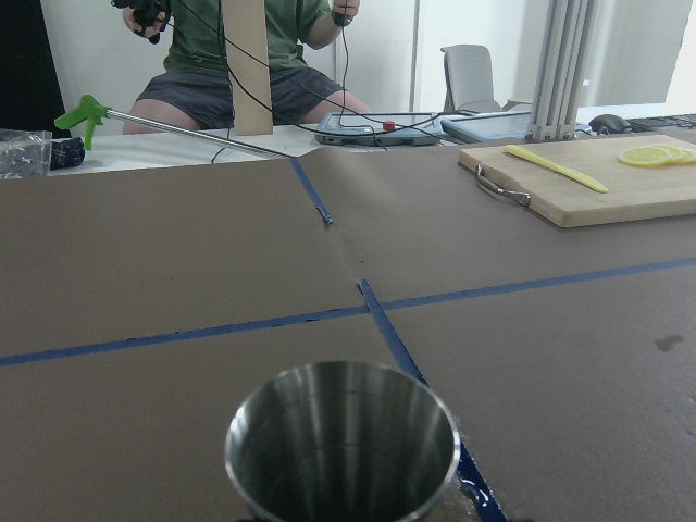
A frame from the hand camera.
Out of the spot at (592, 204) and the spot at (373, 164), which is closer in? spot at (592, 204)
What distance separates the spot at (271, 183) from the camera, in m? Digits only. 0.608
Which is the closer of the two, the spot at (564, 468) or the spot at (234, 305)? spot at (564, 468)
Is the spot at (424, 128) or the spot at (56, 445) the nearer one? spot at (56, 445)
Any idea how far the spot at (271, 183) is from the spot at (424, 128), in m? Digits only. 0.671
